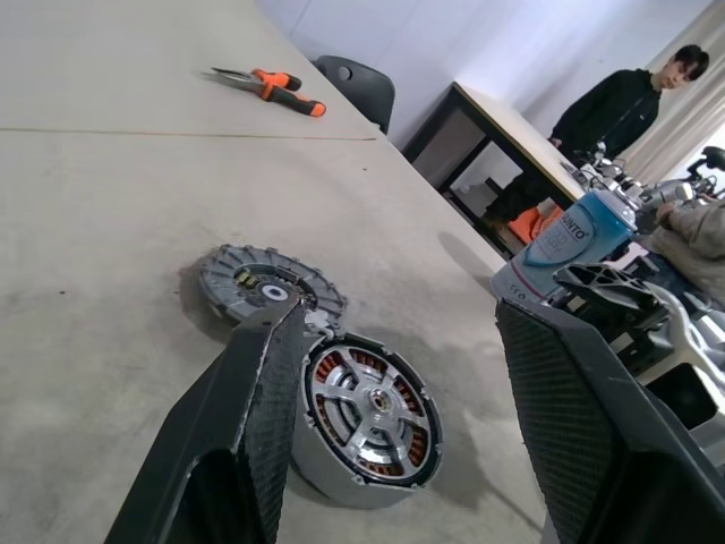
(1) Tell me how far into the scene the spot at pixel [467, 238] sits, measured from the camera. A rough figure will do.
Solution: Roughly 60 centimeters
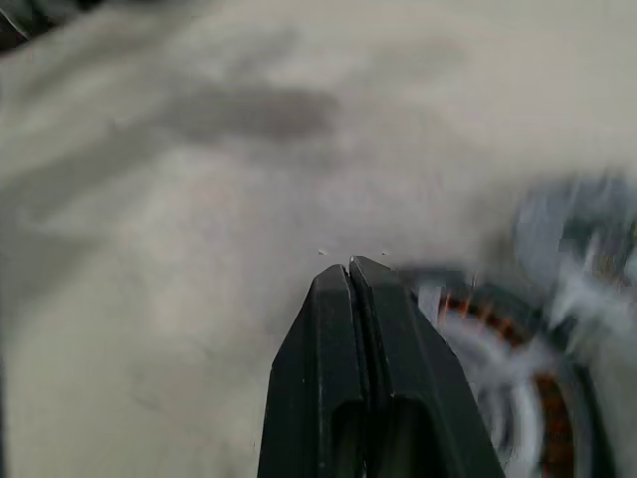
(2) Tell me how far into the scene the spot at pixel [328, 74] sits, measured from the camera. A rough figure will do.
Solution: Roughly 27 centimeters
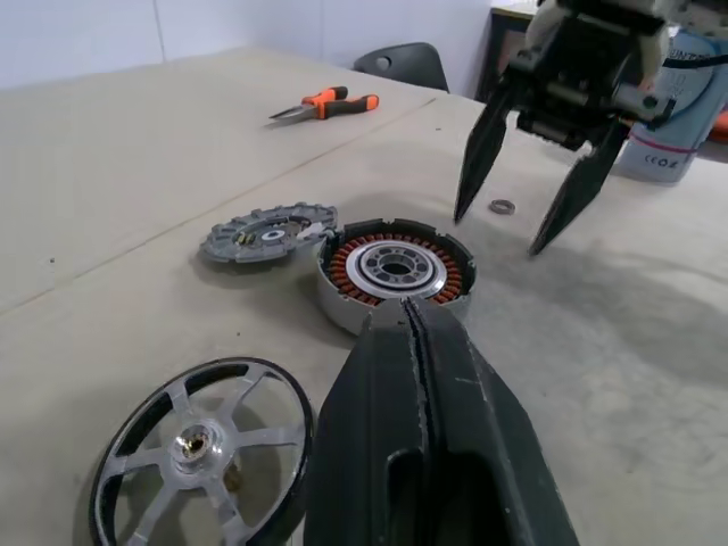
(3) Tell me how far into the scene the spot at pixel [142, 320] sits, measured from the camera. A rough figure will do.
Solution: Roughly 23 centimeters
